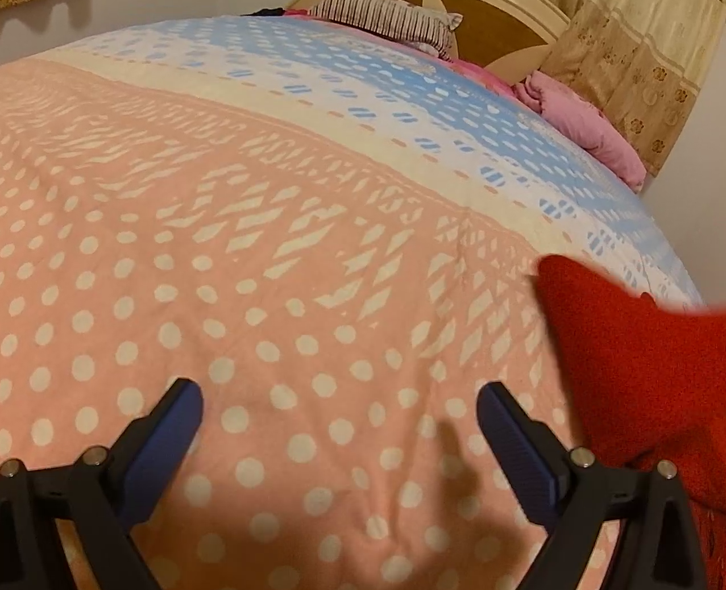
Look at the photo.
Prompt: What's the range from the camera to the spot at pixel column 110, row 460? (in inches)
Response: ~2.4 in

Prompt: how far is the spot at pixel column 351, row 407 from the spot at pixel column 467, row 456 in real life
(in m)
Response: ~0.052 m

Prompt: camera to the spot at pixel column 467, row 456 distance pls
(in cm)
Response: ~12.7 cm

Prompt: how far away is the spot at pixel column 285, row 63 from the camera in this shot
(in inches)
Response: ~15.8 in

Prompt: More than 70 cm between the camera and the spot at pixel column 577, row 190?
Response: No

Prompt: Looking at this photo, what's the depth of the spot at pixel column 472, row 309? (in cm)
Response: ~18.6 cm

